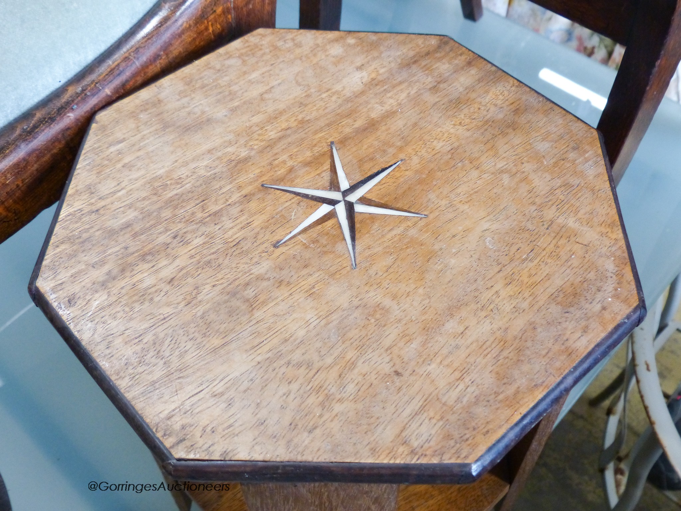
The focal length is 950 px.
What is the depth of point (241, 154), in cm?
67.0
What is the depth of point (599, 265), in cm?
60.9
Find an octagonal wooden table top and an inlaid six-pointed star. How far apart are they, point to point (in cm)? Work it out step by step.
Octagonal wooden table top: pixel (302, 299), depth ≈ 59.0 cm
Inlaid six-pointed star: pixel (344, 202), depth ≈ 64.2 cm
Difference in the image plane ≈ 6.8 cm
Depth difference = 64.2 - 59.0 = 5.2 cm
Total distance = √(difference in the image plane² + depth difference²) = √(6.8² + 5.2²) = 8.6 cm
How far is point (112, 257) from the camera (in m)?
0.61
